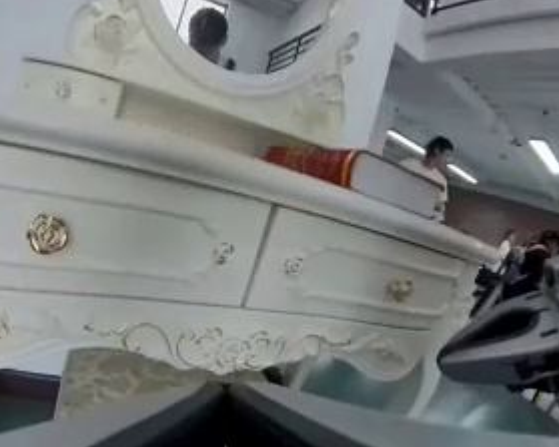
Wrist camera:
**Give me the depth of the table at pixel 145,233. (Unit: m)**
~0.247 m

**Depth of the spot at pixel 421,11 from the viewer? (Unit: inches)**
~116.4 in

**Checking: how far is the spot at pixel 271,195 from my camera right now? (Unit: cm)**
~29.2 cm

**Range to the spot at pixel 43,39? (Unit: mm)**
~426 mm

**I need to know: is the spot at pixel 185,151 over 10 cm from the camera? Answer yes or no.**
Yes

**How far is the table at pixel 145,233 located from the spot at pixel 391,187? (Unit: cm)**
~29.4 cm

